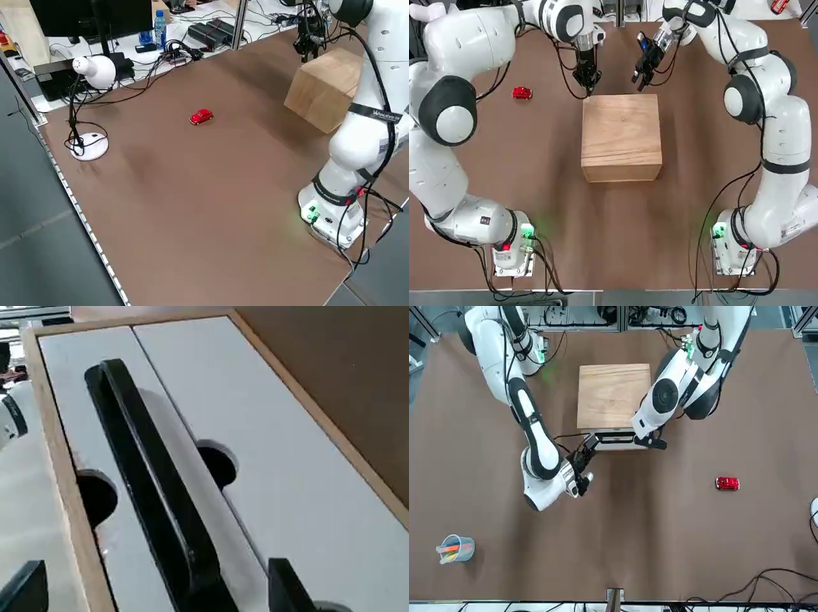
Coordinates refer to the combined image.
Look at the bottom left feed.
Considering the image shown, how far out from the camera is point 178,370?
0.300 m

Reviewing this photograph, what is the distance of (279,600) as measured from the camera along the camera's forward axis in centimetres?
12.6

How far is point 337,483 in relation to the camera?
25.9 cm

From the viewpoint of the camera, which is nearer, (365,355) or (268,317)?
(365,355)

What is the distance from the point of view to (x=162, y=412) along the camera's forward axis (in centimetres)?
26.8

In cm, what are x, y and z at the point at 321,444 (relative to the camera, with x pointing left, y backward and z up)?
(-8.5, -27.9, 1.1)

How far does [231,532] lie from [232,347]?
182 millimetres

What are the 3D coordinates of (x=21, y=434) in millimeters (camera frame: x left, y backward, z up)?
(358, -711, 48)

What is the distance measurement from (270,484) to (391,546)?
80 millimetres

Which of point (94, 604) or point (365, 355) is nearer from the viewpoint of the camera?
point (94, 604)

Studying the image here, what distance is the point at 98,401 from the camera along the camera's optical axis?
254mm

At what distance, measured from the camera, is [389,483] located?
26.6cm

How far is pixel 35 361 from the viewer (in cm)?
27.5

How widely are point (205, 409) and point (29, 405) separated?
539 mm

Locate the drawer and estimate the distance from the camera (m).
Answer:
[103, 390], 0.258 m

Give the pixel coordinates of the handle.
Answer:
(161, 500)

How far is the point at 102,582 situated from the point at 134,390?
0.372ft

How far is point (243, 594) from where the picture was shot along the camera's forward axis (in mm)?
201

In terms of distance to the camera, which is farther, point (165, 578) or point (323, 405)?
point (323, 405)
